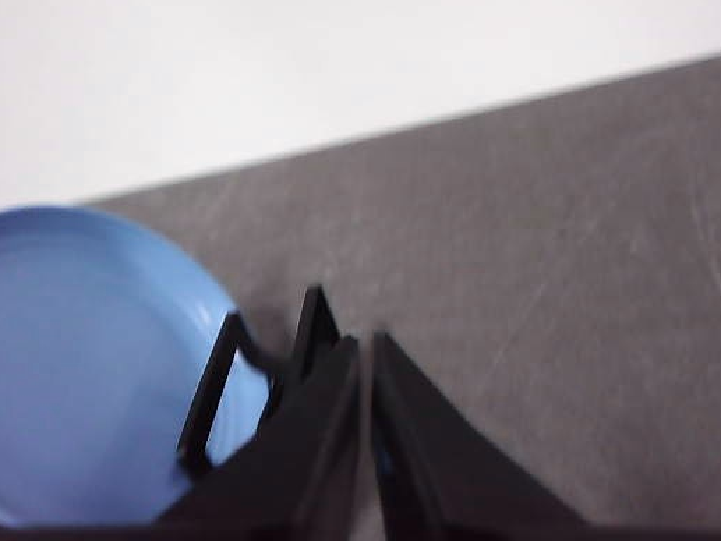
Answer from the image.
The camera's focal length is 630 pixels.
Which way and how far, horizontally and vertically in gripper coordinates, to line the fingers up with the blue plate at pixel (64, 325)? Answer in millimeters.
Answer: left by 161, down by 112
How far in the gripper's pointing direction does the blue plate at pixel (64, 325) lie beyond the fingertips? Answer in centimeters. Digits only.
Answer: 19.0
